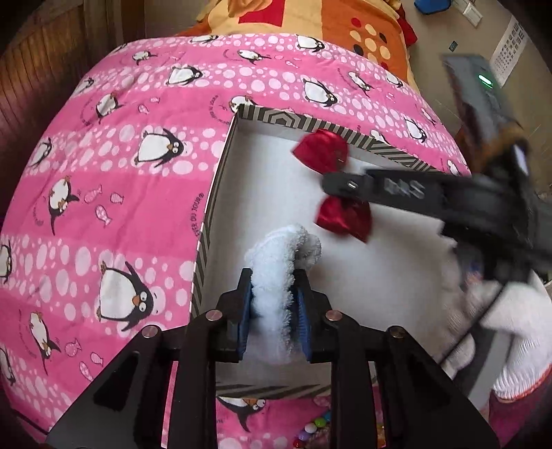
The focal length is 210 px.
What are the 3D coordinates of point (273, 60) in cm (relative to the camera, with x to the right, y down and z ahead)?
(0.0, -26.2, 26.3)

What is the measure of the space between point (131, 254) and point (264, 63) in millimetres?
312

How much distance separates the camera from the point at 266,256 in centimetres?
10.7

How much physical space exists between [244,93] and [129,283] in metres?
0.245

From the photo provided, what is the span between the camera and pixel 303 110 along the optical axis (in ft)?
0.798

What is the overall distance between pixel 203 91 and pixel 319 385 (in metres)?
0.315

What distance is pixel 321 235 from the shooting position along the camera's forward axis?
179 millimetres

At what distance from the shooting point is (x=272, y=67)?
0.255 metres

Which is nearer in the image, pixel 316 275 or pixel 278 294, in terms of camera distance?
pixel 278 294

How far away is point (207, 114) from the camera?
20.9cm

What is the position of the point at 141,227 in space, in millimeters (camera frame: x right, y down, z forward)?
(-106, 0, 147)

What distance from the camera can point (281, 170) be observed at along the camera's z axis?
0.645 ft

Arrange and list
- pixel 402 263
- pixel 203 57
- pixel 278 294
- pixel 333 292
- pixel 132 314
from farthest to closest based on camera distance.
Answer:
pixel 203 57
pixel 402 263
pixel 333 292
pixel 132 314
pixel 278 294

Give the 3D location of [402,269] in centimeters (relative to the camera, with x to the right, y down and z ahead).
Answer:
(13.2, 4.4, 18.6)

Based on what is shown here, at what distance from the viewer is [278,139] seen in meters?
0.211

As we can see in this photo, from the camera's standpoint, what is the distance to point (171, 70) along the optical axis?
0.221 meters

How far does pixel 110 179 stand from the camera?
0.153 meters

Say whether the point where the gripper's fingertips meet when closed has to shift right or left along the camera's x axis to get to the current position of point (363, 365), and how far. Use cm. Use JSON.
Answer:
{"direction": "right", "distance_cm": 2.7}

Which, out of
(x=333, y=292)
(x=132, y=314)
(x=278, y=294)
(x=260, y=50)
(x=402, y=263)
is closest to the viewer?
(x=278, y=294)

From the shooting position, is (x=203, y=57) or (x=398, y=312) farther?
(x=203, y=57)

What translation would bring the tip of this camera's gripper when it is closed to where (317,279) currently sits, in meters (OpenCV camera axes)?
(0.035, 0.007, 0.032)

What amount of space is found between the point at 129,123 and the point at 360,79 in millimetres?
375

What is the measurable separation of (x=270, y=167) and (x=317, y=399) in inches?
8.18

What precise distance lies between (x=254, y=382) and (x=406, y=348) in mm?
112

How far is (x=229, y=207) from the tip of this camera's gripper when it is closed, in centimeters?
7.1

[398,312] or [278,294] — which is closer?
[278,294]

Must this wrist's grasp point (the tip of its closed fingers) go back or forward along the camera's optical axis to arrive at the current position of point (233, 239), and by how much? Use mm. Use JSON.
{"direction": "forward", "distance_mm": 29}
